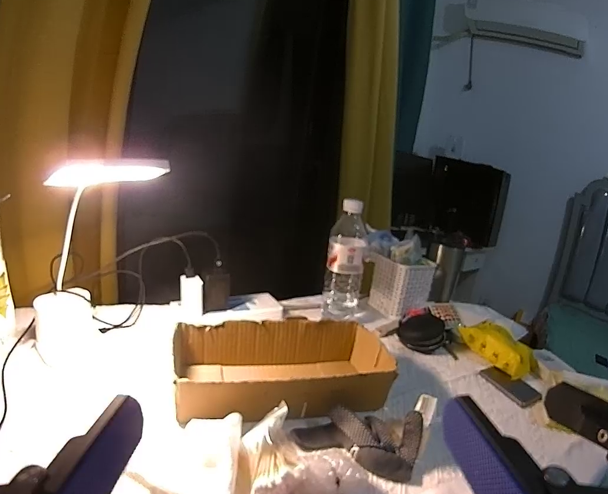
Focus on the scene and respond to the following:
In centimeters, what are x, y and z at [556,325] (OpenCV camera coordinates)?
(131.6, 35.3, 150.8)

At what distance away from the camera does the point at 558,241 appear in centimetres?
182.0

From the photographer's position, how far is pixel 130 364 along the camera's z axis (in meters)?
0.433

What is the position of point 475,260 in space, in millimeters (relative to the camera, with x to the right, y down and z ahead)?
(947, 49, 1852)

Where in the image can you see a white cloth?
(213,461)

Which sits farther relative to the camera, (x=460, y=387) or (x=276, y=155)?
(x=276, y=155)

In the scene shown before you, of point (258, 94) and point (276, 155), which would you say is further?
point (276, 155)

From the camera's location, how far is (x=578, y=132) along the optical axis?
165.0 centimetres

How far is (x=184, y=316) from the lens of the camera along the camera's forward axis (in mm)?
546

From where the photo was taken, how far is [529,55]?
1.743 meters

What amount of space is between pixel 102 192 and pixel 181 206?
1.138 feet

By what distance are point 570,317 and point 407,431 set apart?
6.388 feet

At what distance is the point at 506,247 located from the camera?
6.616 feet

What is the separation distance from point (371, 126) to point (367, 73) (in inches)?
7.24

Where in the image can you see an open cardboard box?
[281, 370]

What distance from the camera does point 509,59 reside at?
182.9 centimetres

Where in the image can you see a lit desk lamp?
[63,327]

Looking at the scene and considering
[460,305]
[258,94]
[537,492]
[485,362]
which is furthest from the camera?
[258,94]

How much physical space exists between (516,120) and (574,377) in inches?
79.21

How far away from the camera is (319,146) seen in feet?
4.051
